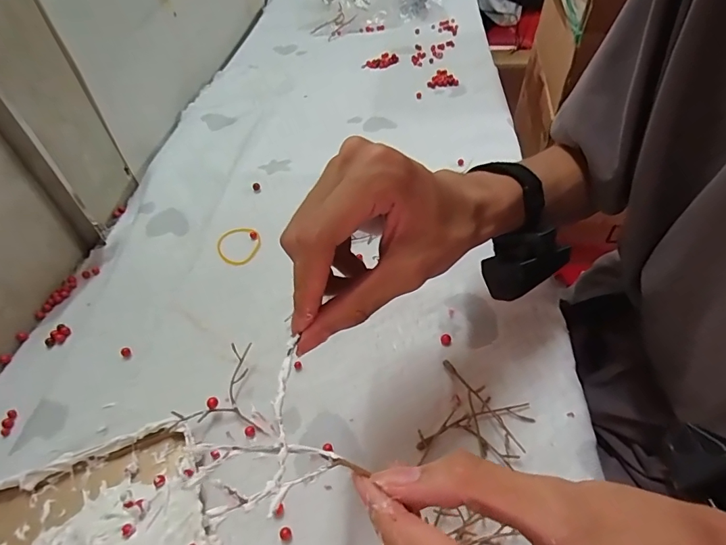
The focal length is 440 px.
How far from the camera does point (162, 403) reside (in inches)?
13.35

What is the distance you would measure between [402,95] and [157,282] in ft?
1.449

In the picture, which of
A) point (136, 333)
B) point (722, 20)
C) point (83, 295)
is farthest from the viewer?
point (83, 295)

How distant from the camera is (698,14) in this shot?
24.0cm

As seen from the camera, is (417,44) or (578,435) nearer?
(578,435)

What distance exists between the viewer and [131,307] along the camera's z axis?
1.343ft

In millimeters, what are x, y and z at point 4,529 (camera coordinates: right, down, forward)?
(-229, 164, 282)

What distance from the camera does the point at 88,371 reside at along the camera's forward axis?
36.5cm

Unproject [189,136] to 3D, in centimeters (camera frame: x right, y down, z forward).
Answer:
(-23.8, -18.6, 60.4)

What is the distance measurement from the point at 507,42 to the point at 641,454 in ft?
5.310

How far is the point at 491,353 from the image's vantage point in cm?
34.3

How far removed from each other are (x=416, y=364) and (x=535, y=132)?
586mm

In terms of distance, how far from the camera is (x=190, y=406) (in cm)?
33.8

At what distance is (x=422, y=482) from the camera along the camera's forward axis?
0.153m

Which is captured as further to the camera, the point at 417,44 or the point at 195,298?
the point at 417,44

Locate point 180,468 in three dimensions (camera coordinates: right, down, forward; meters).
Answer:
(-0.118, 0.127, 0.284)

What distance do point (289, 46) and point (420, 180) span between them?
76.9cm

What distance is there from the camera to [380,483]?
0.156 metres

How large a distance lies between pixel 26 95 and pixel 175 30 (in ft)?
1.104

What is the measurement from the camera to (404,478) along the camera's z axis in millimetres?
156

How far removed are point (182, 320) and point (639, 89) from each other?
1.293ft

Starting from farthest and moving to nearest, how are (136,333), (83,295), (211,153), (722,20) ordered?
(211,153), (83,295), (136,333), (722,20)

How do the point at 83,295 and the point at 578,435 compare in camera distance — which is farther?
the point at 83,295
